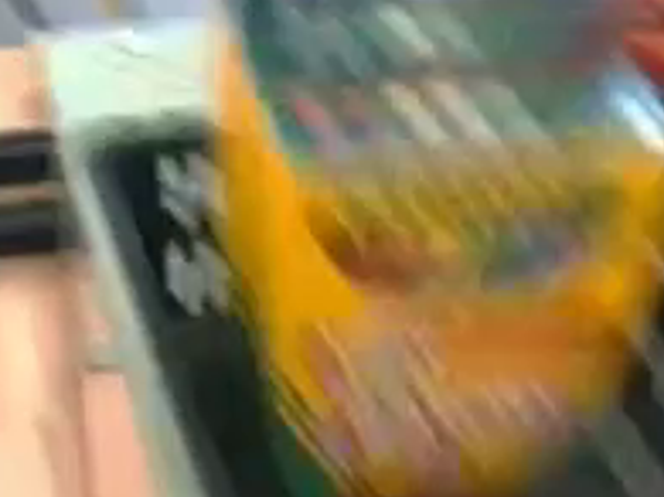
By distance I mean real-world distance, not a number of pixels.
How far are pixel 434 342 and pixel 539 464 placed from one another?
1.95 inches

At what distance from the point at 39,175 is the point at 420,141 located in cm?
40.5

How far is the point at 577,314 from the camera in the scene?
0.211m

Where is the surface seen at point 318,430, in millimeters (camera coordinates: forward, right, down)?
(214, -2, 36)

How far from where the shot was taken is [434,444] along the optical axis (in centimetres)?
22.4

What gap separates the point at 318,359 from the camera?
0.669 ft

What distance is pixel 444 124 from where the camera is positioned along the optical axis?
0.615ft

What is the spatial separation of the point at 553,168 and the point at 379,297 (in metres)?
0.038

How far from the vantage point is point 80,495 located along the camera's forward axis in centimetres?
43.0

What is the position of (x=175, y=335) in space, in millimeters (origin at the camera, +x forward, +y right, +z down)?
(281, -38, 22)

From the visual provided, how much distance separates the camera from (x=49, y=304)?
1.680 feet

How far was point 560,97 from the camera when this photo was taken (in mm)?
194

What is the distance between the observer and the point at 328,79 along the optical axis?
0.192 meters

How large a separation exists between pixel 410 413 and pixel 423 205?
49 millimetres

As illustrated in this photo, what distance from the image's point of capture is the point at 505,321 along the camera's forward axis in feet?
0.682

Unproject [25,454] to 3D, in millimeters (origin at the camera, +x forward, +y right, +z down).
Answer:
(445, -120, 83)

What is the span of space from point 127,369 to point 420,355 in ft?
0.330

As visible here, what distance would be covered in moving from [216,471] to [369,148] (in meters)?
0.101
